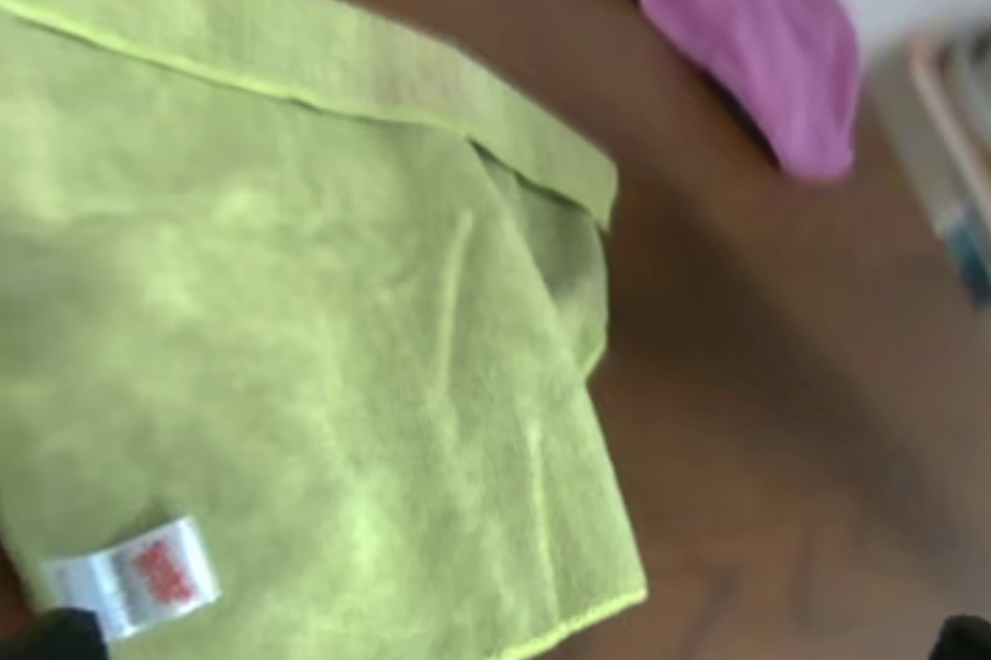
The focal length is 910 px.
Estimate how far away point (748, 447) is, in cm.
45.3
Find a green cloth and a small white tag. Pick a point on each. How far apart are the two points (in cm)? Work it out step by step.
Green cloth: at (267, 212), depth ≈ 28.1 cm
Small white tag: at (140, 583), depth ≈ 20.8 cm
Offset in the image plane ≈ 9.7 cm
Depth offset = 28.1 - 20.8 = 7.3 cm
Straight-line distance = sqrt(offset in the image plane^2 + depth offset^2) = sqrt(9.7^2 + 7.3^2) = 12.1 cm
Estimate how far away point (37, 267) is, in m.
0.226
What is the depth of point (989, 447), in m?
0.744
